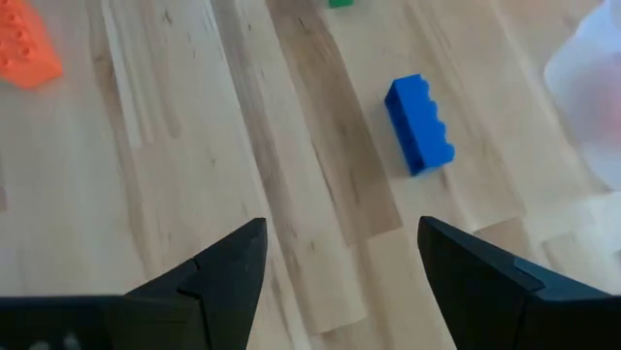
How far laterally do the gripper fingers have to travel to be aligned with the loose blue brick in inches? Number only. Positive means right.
2.2
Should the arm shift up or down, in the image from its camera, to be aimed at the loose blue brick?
up
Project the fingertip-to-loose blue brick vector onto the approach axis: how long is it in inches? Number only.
4.3
